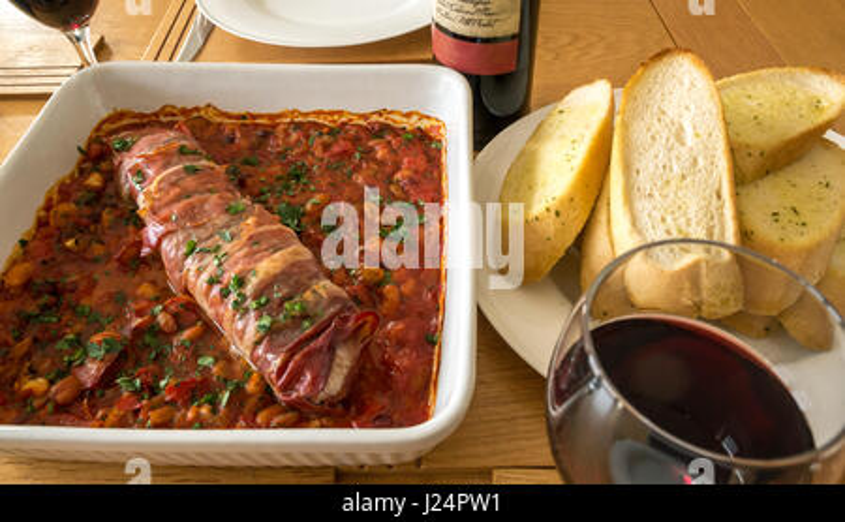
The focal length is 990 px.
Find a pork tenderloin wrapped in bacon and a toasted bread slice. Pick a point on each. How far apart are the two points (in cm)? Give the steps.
Pork tenderloin wrapped in bacon: at (243, 269), depth ≈ 52.2 cm
Toasted bread slice: at (675, 188), depth ≈ 52.9 cm
Difference across the image ≈ 23.3 cm
Depth difference = 52.9 − 52.2 = 0.7 cm
Straight-line distance = √(difference across the image² + depth difference²) = √(23.3² + 0.7²) = 23.3 cm
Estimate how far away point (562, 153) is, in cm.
55.6
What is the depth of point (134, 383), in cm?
50.4
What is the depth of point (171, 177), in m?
0.58
